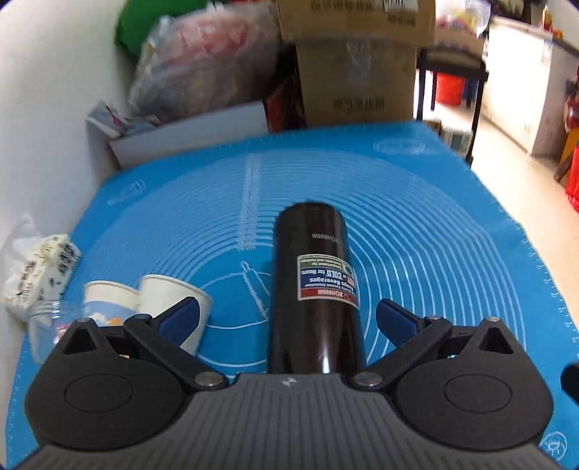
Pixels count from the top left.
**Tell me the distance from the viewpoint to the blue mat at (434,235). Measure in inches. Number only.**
10.5

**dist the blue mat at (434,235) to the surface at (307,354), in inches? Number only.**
8.2

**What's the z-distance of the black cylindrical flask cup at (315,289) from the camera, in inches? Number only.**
6.5

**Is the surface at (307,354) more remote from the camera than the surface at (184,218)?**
No

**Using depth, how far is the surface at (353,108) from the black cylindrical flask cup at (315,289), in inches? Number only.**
18.7

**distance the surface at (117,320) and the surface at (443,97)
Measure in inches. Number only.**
90.0

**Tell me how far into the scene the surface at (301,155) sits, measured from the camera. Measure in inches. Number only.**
16.5

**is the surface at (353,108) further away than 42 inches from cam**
No

